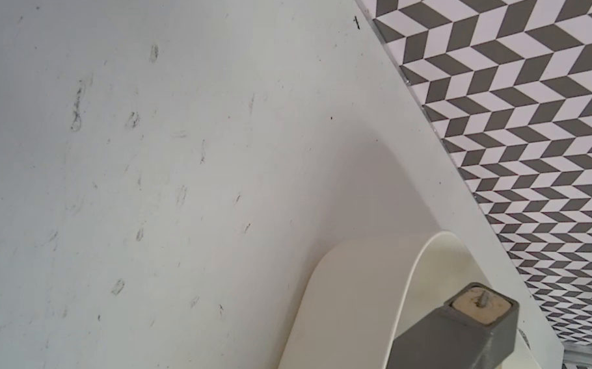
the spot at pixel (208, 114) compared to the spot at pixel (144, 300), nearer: the spot at pixel (144, 300)
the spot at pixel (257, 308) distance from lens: 26.7 cm
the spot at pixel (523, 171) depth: 48.2 cm
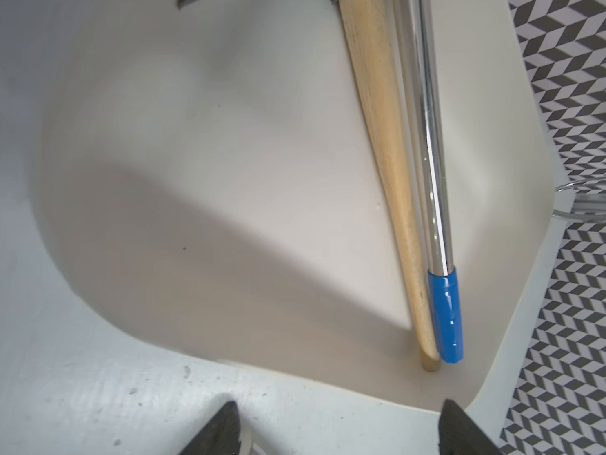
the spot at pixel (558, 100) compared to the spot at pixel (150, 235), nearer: the spot at pixel (150, 235)
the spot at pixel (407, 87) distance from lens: 19.6 cm
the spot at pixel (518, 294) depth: 29.0 cm
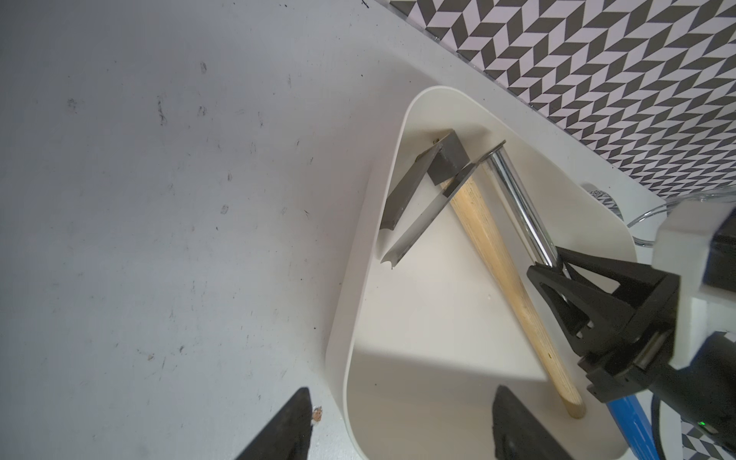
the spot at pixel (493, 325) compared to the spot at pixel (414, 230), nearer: the spot at pixel (414, 230)
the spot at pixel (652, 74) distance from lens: 35.6 cm
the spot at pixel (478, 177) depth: 26.4 cm
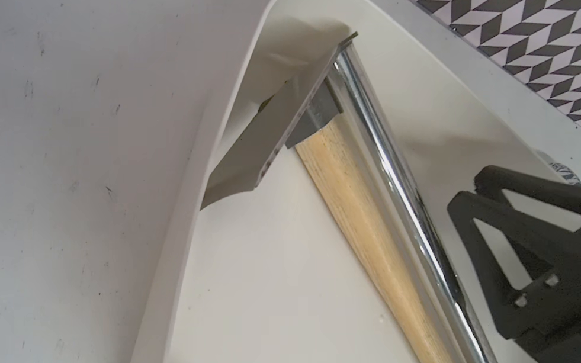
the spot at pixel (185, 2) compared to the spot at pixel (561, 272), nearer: the spot at pixel (561, 272)
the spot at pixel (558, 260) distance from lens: 21.8 cm
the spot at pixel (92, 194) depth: 20.3 cm
